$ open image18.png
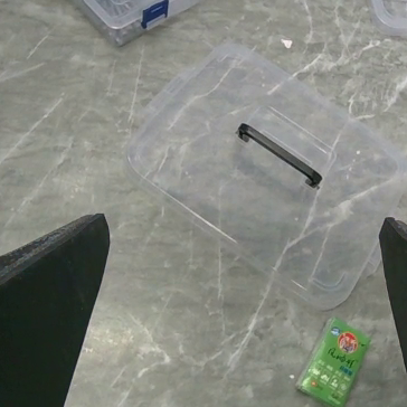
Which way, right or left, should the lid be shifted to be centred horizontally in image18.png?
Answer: left
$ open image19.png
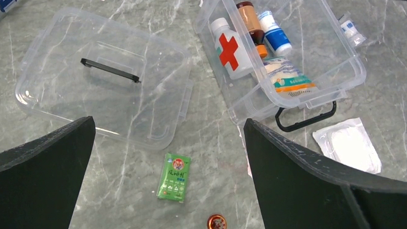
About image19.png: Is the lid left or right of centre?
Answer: left
